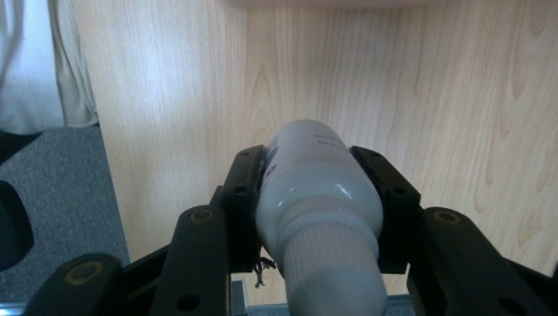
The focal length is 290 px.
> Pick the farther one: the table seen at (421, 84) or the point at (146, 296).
The table seen at (421, 84) is more distant.
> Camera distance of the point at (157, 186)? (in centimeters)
24.3 cm, roughly.
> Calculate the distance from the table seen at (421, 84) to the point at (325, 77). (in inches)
The distance is about 3.2 in.
